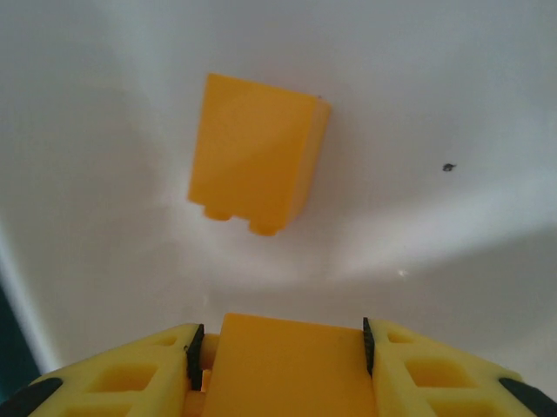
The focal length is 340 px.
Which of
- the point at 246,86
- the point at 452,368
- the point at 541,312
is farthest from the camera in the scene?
the point at 541,312

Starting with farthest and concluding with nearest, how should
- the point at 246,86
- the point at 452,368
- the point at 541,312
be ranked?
the point at 541,312 → the point at 246,86 → the point at 452,368

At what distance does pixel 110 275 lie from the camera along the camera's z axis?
0.385 feet

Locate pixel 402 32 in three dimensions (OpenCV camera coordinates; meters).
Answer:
(0.039, -0.056, 0.106)

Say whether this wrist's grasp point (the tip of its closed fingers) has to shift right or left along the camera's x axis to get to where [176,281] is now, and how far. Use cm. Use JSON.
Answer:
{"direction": "left", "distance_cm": 4.2}

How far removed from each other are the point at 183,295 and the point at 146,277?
19mm

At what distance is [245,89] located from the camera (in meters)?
0.092

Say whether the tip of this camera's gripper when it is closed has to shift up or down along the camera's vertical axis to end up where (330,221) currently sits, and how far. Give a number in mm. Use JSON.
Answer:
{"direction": "up", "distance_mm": 32}

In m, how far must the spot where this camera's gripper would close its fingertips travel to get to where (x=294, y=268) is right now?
0.045

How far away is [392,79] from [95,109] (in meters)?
0.100

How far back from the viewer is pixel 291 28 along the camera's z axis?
11.4 centimetres

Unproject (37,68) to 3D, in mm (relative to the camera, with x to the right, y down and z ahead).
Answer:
(-72, -43, 101)

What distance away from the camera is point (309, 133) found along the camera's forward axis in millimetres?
93

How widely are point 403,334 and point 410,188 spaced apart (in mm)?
54

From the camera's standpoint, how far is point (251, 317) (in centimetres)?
8.6

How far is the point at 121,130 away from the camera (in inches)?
4.90

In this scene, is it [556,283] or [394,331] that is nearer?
[394,331]

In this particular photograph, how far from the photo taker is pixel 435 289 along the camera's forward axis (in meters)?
0.124

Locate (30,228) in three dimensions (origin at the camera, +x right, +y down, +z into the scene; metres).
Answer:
(-0.077, 0.005, 0.105)

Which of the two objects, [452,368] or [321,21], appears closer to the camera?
[452,368]

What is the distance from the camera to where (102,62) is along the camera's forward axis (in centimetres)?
12.0

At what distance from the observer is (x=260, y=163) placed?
96 millimetres

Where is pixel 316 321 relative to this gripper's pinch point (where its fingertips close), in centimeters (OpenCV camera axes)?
(1.5, 0.9, 4.6)

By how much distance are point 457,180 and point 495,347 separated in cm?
6.4

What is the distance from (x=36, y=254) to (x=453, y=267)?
0.139 m

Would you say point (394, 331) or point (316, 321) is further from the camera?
point (316, 321)
